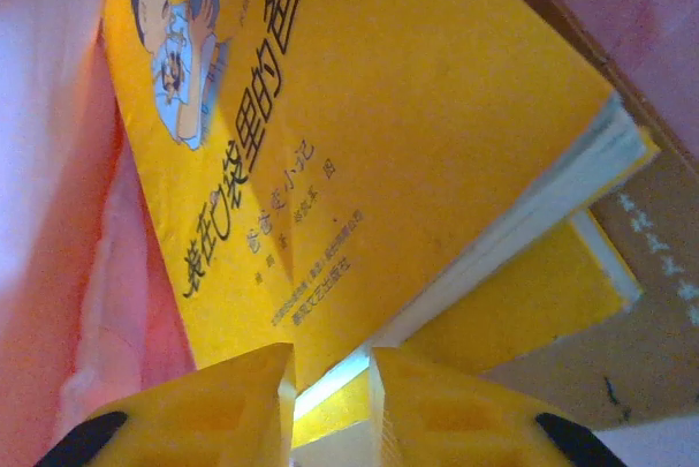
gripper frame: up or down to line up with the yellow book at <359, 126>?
Up
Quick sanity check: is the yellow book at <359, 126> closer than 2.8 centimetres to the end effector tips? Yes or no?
No
